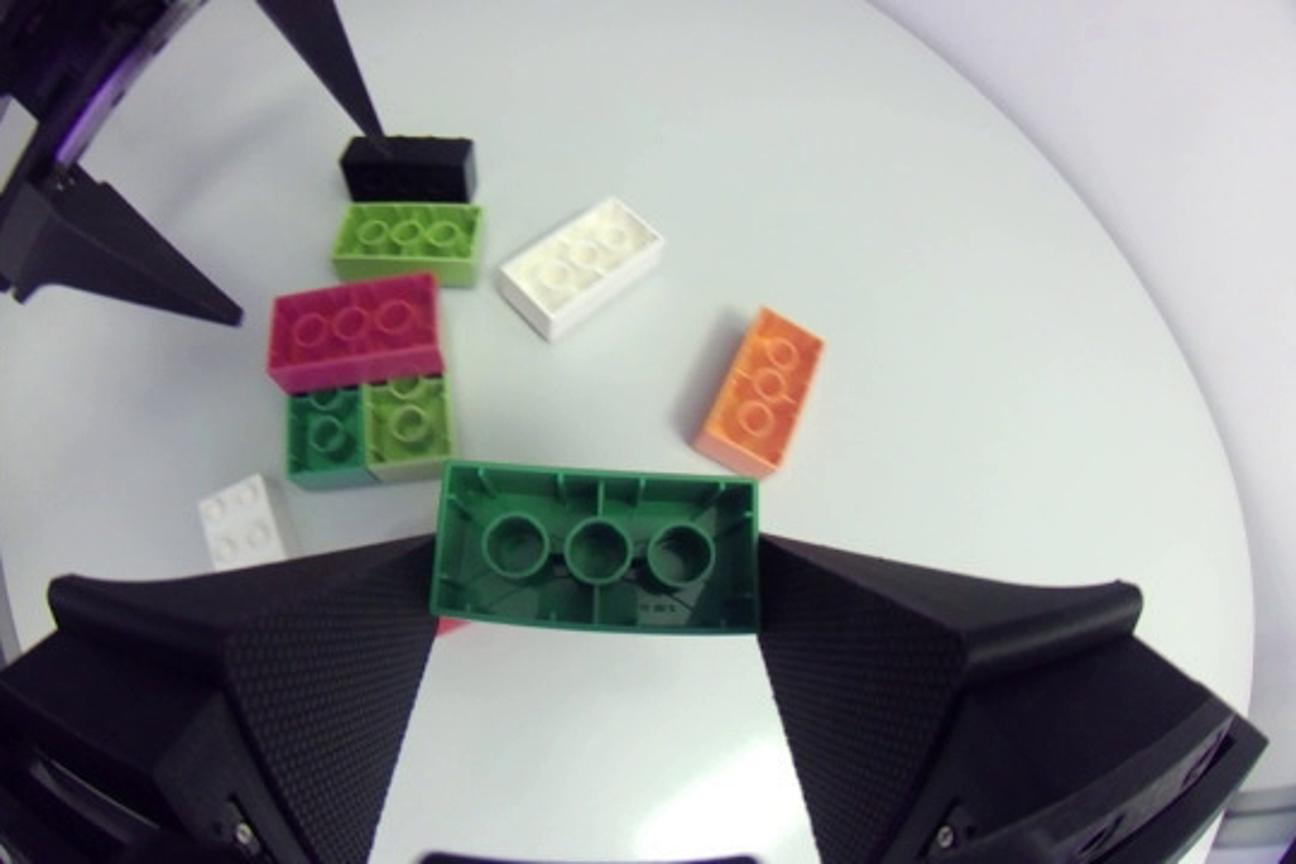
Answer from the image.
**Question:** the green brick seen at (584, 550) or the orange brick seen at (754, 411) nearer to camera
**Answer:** The green brick is closer.

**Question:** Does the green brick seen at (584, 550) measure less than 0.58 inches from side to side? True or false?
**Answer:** false

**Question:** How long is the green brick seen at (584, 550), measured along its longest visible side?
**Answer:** Best guess, 2.6 inches.

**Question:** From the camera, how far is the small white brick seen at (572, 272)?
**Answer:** Its depth is about 8.4 inches.

